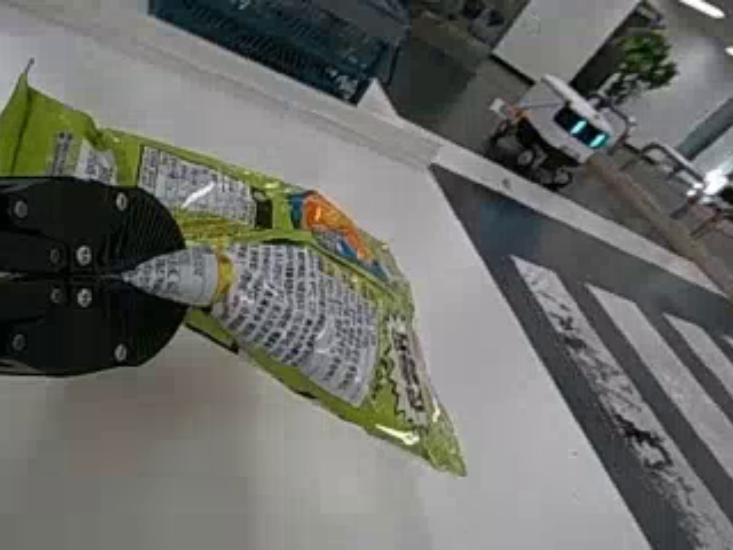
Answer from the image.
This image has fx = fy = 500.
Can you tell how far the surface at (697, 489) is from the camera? Roughly 7.2 feet
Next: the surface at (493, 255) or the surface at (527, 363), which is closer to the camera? The surface at (527, 363)
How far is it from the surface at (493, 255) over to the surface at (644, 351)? Roughly 3.7 feet
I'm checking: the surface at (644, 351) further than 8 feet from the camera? Yes
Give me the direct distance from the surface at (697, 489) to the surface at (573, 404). Roughly 2.2 feet
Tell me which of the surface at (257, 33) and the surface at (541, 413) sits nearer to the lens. The surface at (541, 413)
